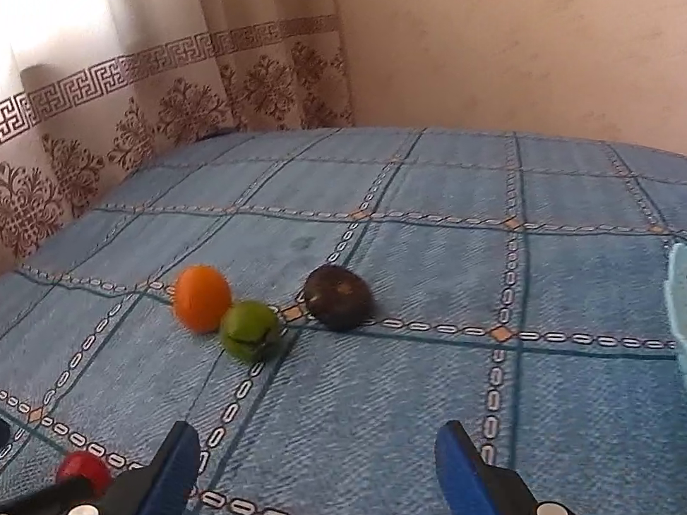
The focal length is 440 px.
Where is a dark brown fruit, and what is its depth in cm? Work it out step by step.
Position in the image: (336, 294)
Edges: (312, 272), (362, 322)
Apparent size = √((362 − 312)² + (322 − 272)²) = 71 px
Physical size ≈ 4.2 cm
Depth = focal length × physical size ÷ apparent size = 440 × 4.2 ÷ 71 = 26.0 cm
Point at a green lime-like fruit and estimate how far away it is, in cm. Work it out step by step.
Position in the image: (249, 326)
Edges: (237, 358), (264, 303)
Apparent size = √((264 − 237)² + (358 − 303)²) = 61 px
Physical size ≈ 3.3 cm
Depth = focal length × physical size ÷ apparent size = 440 × 3.3 ÷ 61 = 23.8 cm
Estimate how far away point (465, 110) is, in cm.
104.1
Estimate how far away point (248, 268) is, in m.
0.320
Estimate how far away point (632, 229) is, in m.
0.270
